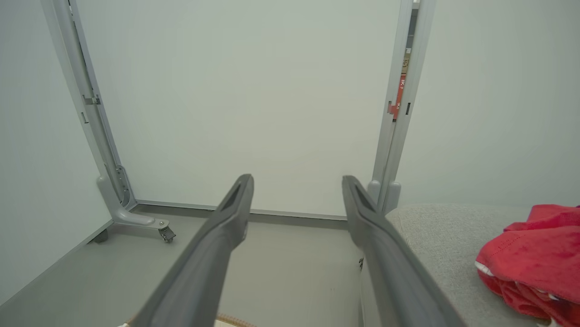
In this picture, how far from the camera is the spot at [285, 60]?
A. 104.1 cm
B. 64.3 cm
B
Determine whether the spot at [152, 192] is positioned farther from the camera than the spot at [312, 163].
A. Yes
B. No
A
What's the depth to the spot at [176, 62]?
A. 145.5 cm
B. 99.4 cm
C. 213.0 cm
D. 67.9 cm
D
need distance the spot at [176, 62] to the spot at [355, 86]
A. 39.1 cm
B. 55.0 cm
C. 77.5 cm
B
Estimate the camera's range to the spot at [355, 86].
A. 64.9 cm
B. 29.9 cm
A
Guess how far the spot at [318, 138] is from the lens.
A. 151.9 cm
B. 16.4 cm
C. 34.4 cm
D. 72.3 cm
D
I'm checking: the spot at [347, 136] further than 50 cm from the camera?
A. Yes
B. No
A
